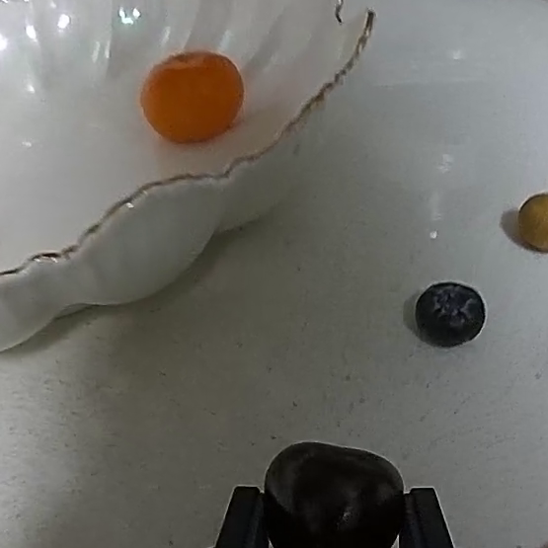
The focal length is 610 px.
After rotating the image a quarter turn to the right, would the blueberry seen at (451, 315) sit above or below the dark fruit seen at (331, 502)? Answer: below
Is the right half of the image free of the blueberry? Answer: no
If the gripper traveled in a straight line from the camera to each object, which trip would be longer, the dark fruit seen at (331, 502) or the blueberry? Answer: the blueberry
